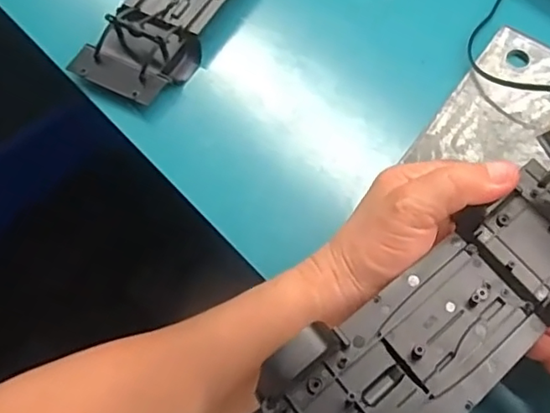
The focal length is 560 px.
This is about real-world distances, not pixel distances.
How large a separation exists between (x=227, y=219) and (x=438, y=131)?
161 mm

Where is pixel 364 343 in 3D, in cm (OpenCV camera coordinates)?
(4.4, 6.5, 27.3)

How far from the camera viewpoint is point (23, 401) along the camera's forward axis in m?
0.299

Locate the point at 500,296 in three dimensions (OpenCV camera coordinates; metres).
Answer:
(0.116, 0.046, 0.277)

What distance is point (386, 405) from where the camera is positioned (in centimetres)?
26.1

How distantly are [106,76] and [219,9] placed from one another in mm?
99

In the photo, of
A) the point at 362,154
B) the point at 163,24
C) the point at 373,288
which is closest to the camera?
the point at 373,288

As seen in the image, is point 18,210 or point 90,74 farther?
point 18,210

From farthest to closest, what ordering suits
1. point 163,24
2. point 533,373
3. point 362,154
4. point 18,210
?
point 18,210
point 163,24
point 362,154
point 533,373

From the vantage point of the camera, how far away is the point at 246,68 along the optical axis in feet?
1.441

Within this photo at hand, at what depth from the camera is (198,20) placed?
0.441 meters

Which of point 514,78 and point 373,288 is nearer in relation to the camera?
point 373,288

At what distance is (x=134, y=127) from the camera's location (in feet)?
1.383

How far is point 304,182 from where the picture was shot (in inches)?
15.73

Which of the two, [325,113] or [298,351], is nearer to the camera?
[298,351]

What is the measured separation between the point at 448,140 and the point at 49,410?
28.0cm

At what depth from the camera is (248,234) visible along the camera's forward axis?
0.390 m

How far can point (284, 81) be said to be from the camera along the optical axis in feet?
1.421

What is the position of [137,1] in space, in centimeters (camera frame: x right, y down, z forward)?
(-10.3, -16.0, 45.2)

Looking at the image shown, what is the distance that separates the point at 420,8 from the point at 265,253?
0.813 feet

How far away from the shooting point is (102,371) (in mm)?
306

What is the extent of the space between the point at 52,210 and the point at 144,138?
66.4cm
